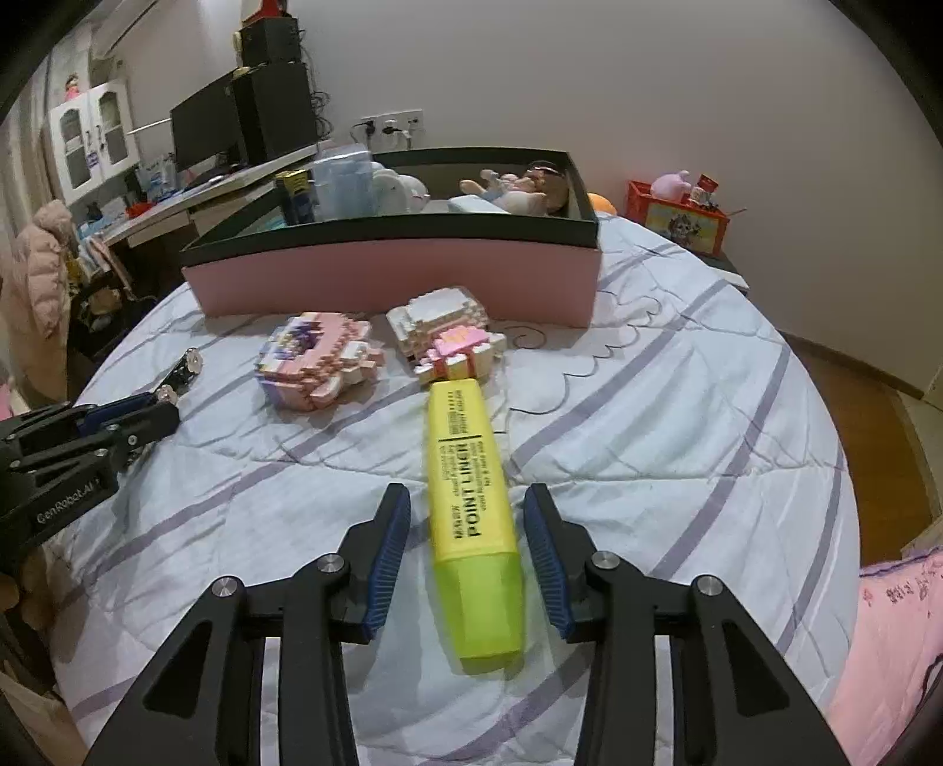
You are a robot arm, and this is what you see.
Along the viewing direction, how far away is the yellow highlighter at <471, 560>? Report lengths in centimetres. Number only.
9.5
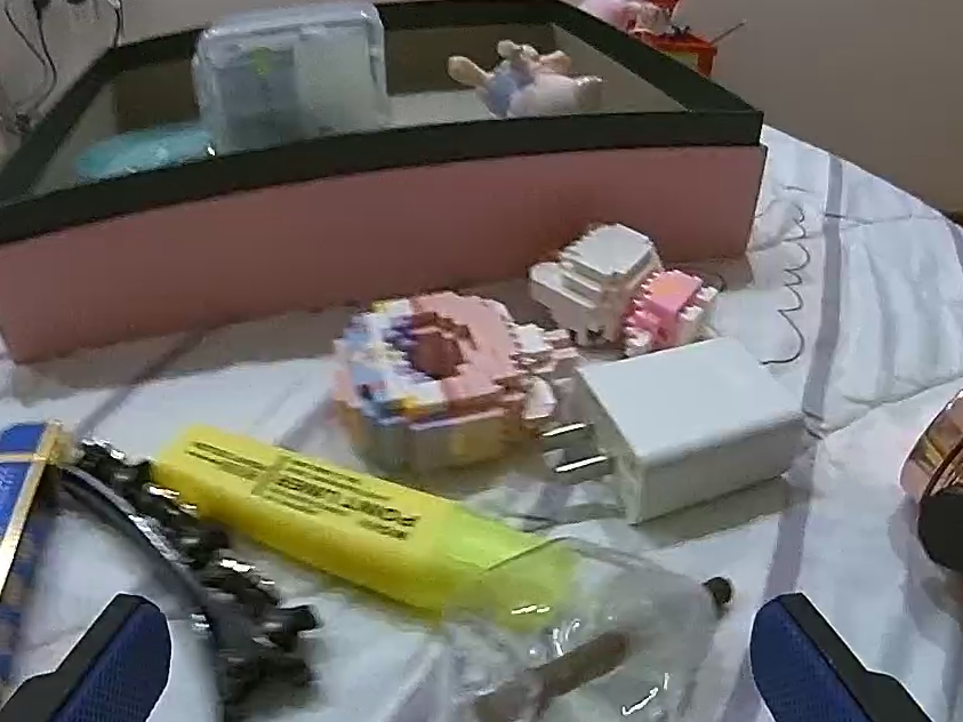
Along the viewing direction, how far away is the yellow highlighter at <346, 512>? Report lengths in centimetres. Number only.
15.1
